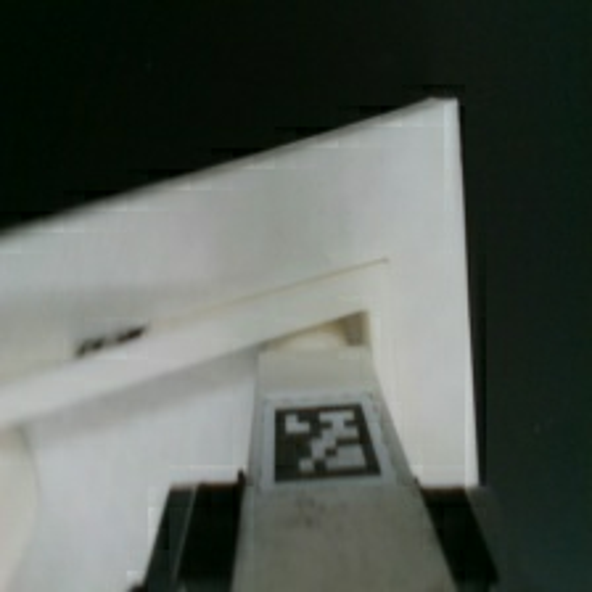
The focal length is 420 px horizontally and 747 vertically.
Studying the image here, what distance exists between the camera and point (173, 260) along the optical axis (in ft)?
0.395

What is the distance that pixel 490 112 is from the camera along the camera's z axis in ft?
0.445

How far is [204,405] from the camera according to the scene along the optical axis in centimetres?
15.3

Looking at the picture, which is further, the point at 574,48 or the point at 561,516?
the point at 561,516

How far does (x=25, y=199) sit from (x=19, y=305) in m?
0.034

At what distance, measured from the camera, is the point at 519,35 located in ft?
0.432

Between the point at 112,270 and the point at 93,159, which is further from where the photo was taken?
the point at 93,159

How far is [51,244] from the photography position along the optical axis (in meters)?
0.122

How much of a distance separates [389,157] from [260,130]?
1.87 inches

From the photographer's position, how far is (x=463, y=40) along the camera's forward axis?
5.23 inches

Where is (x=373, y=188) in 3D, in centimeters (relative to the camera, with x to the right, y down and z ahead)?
(2.0, -1.6, 11.4)

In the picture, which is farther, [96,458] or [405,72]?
[96,458]

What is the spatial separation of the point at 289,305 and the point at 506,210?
0.251 ft

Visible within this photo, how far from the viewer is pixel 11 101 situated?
0.470 ft

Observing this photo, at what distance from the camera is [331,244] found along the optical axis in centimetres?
11.7

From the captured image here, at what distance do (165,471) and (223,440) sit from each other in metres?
0.024

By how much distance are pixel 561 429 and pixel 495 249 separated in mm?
46

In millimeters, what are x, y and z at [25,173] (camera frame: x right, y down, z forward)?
(-97, -23, 147)

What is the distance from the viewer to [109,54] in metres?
0.139

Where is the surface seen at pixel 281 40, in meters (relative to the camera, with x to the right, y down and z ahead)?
(-0.006, -0.046, 0.136)

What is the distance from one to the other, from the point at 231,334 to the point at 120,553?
0.270ft
